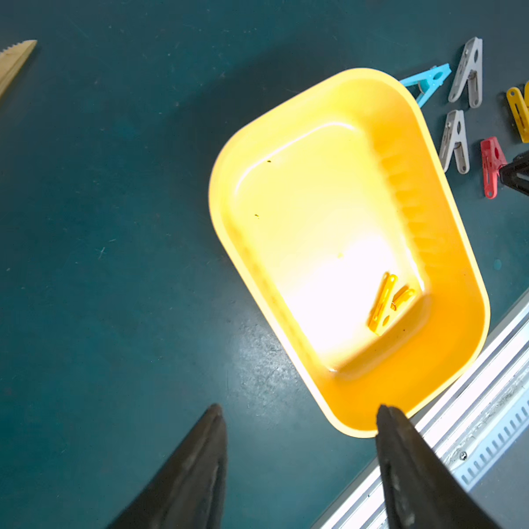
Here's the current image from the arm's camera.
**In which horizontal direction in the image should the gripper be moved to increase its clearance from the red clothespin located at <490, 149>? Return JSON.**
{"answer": "left"}

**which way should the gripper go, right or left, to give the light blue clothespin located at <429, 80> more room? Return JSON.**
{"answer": "left"}

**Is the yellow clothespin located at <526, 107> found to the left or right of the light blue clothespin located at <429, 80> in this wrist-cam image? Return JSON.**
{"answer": "right"}

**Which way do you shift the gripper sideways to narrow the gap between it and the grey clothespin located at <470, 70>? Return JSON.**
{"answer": "right"}

